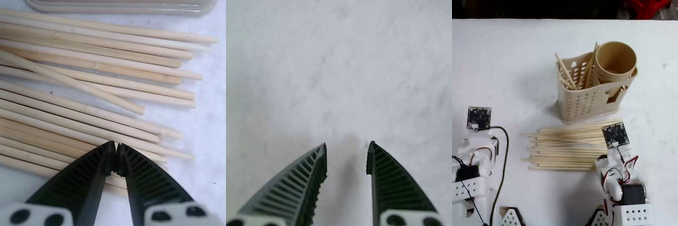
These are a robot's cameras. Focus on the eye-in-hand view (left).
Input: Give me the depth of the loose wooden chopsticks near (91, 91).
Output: Around 15.7 cm
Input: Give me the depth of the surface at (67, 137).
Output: Around 15.7 cm
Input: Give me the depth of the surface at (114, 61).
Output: Around 16.1 cm
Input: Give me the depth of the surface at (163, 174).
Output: Around 10.2 cm
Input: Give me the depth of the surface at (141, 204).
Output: Around 8.4 cm
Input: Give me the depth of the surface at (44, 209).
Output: Around 7.8 cm
